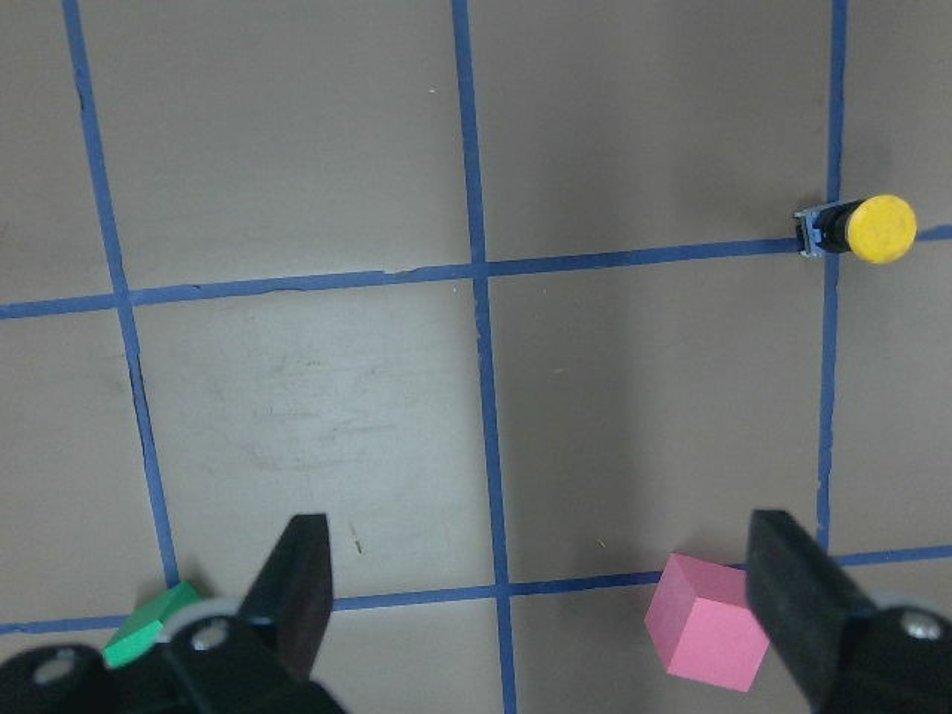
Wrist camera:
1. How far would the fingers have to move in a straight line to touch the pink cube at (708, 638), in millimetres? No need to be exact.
365 mm
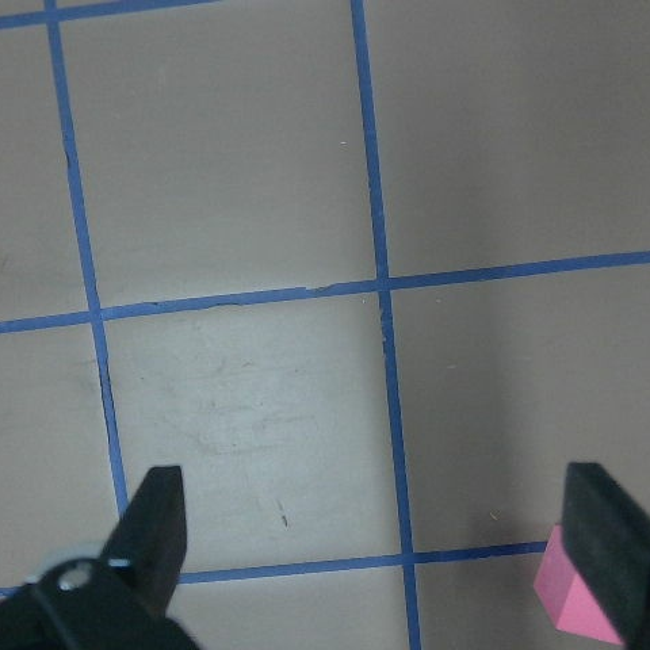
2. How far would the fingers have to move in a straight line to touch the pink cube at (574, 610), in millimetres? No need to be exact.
412 mm
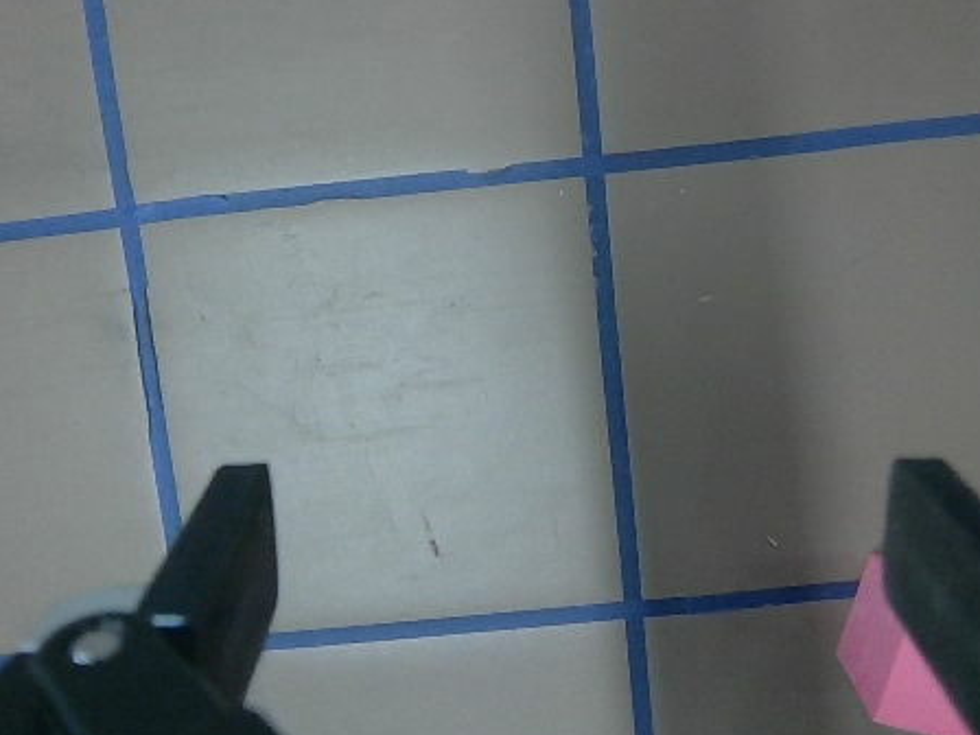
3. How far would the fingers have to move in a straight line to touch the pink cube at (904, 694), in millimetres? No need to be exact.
410 mm
